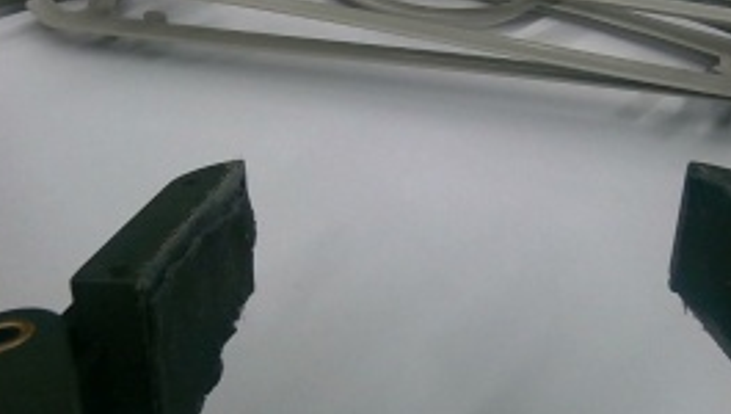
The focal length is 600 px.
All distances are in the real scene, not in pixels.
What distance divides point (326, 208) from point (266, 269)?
0.03 m

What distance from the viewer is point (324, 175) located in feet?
0.75

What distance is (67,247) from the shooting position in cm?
20.3

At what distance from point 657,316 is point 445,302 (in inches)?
2.84

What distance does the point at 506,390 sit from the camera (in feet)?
0.59

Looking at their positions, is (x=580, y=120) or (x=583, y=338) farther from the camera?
(x=580, y=120)

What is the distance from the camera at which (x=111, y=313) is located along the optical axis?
6.9 cm

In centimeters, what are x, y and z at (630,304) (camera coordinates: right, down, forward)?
(9.0, 3.3, 19.9)

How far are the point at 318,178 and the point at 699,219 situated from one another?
0.16 meters

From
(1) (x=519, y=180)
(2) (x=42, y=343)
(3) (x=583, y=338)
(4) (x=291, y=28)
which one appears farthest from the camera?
(4) (x=291, y=28)

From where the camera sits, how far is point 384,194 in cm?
22.5

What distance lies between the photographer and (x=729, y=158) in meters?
0.25

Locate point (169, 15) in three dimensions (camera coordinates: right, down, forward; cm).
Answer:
(-9.5, -9.4, 29.2)

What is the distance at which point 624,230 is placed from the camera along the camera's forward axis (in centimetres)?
22.0

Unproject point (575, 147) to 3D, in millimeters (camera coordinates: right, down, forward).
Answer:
(89, -25, 248)

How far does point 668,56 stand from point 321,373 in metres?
0.24

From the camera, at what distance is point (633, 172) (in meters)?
0.24

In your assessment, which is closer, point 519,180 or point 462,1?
point 519,180

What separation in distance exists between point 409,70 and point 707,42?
150mm

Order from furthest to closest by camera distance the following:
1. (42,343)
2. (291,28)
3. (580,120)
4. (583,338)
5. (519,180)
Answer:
(291,28)
(580,120)
(519,180)
(583,338)
(42,343)

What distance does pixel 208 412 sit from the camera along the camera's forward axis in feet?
0.56

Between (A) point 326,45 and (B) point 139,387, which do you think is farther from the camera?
(A) point 326,45

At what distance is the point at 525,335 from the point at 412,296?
38 mm
